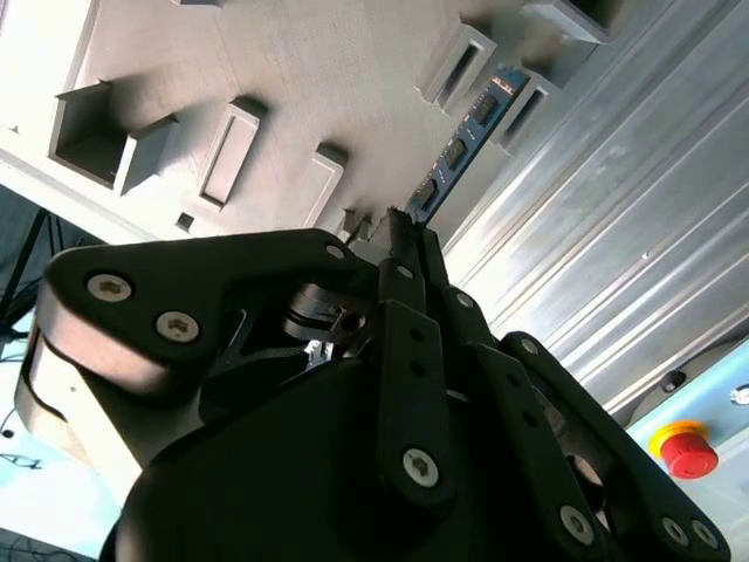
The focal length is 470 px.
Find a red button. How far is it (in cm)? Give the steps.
Position in the image: (691, 457)
Edge pixels: (679, 434), (699, 476)
Size in the image = √((699 - 679)² + (476 - 434)²) = 47 px
Real size ≈ 2.8 cm
Depth = focal length · real size / size in the image = 470 · 2.8 / 47 = 28.0 cm
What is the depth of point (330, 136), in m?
0.240
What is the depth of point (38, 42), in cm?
22.9
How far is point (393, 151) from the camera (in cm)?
24.3
